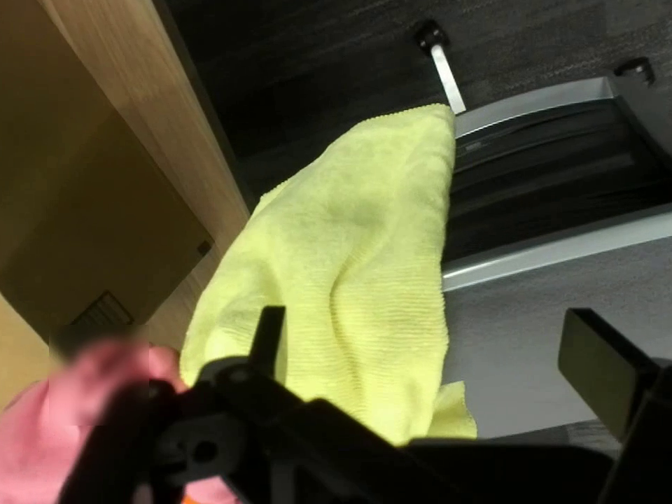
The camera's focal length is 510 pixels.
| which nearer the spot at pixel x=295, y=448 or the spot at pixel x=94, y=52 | the spot at pixel x=295, y=448 |
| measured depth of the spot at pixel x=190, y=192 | 62.4 cm |
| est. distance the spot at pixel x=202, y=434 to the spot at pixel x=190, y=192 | 54.7 cm |
